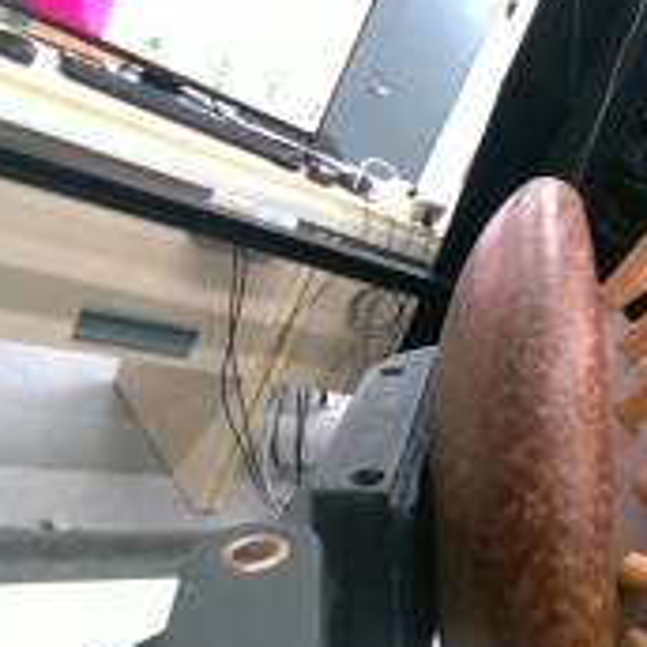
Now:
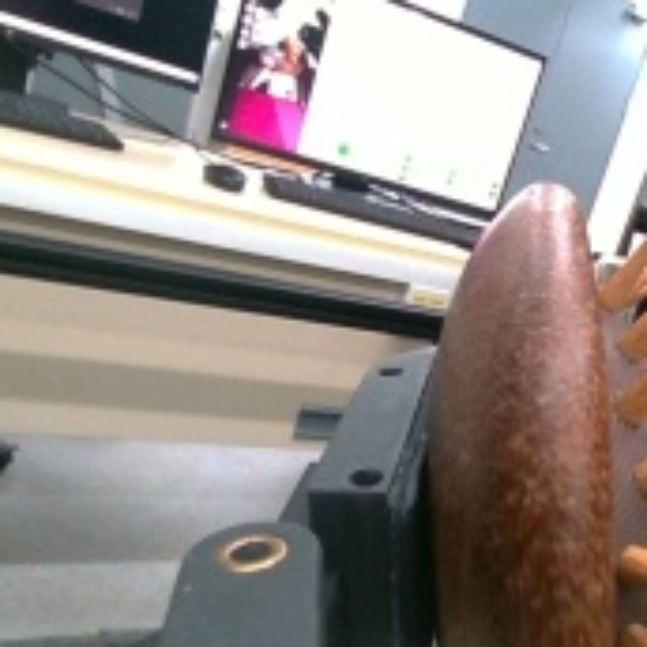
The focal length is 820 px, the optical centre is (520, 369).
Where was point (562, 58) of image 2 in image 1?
[410, 2]
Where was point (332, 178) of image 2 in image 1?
[142, 73]
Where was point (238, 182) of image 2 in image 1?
[28, 54]
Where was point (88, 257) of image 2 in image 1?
out of view
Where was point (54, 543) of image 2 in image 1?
out of view
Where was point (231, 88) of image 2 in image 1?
out of view
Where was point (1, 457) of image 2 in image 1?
out of view
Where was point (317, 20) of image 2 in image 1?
out of view
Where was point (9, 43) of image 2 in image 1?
out of view
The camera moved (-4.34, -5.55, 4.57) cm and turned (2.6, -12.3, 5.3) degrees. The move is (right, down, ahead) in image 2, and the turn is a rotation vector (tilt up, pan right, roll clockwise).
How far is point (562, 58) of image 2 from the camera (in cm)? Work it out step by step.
Same point in image 1: (410, 2)
Lens distortion: small
With the camera's turn undone = (410, 2) rotated by (-2.6, 12.3, -5.3) degrees = (556, 52)
Parallax in x = 556 - 562 = -6 px, too small to triangulate
Estimated depth ~ 484.1 cm
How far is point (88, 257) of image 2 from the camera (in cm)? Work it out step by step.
Same point in image 1: out of view, so can't triangulate
Estimated depth ~ 89.6 cm
